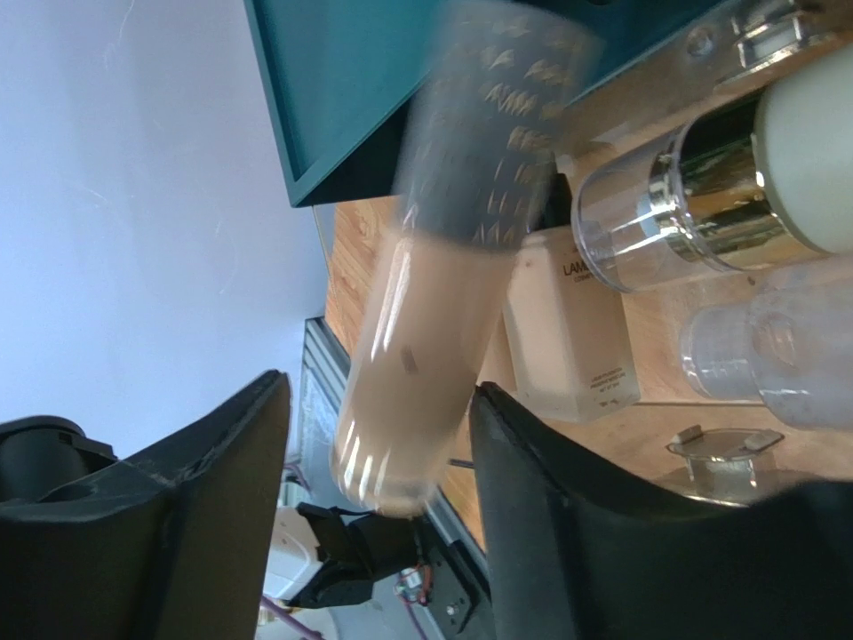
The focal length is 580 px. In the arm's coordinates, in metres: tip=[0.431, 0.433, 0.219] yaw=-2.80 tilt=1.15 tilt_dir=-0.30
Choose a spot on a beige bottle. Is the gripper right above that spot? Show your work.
Beige bottle: pixel (572, 333)
Going straight down, the gripper lands at: (375, 384)
Gap right in the image ≈ -0.017 m, ignoring height (the point only appears right of the landing spot because of the viewpoint)
Gap up in the image ≈ -0.007 m, ignoring height (the point only appears above the landing spot because of the viewpoint)
Image right, in the arm's axes = (cos(yaw), sin(yaw)) = (cos(-2.80), sin(-2.80)) = (-0.942, -0.335)
Image up, in the arm's axes = (-sin(yaw), cos(yaw)) = (0.335, -0.942)
Move = gap right × image right + gap up × image up = -0.017 × (-0.942, -0.335) + (-0.007) × (0.335, -0.942) = (0.014, 0.012) m
Goal = tip + move = (0.431, 0.433) + (0.014, 0.012) = (0.445, 0.445) m
Distance to move = √(0.014² + 0.012²) = 0.018 m
Lined up (within 0.02 m)? 0.018 < 0.02, so yes
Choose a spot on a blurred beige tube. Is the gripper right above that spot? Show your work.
Blurred beige tube: pixel (418, 361)
Going straight down, the gripper lands at: (375, 384)
Gap right in the image ≈ 0.012 m
Gap up in the image ≈ 0.009 m
Image right, in the arm's axes = (cos(yaw), sin(yaw)) = (cos(-2.80), sin(-2.80)) = (-0.942, -0.335)
Image up, in the arm's axes = (-sin(yaw), cos(yaw)) = (0.335, -0.942)
Move = gap right × image right + gap up × image up = 0.012 × (-0.942, -0.335) + 0.009 × (0.335, -0.942) = (-0.008, -0.012) m
Goal = tip + move = (0.431, 0.433) + (-0.008, -0.012) = (0.423, 0.421) m
Distance to move = √((-0.008)² + (-0.012)²) = 0.014 m
Lined up (within 0.02 m)? 0.014 < 0.02, so yes
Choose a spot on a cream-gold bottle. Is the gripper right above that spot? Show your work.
Cream-gold bottle: pixel (832, 148)
Going straight down, the gripper lands at: (375, 384)
Gap right in the image ≈ 0.063 m
Gap up in the image ≈ 0.058 m
Image right, in the arm's axes = (cos(yaw), sin(yaw)) = (cos(-2.80), sin(-2.80)) = (-0.942, -0.335)
Image up, in the arm's axes = (-sin(yaw), cos(yaw)) = (0.335, -0.942)
Move = gap right × image right + gap up × image up = 0.063 × (-0.942, -0.335) + 0.058 × (0.335, -0.942) = (-0.040, -0.076) m
Goal = tip + move = (0.431, 0.433) + (-0.040, -0.076) = (0.391, 0.357) m
Distance to move = √((-0.040)² + (-0.076)²) = 0.086 m
Lined up (within 0.02 m)? 0.086 ≥ 0.02, so no
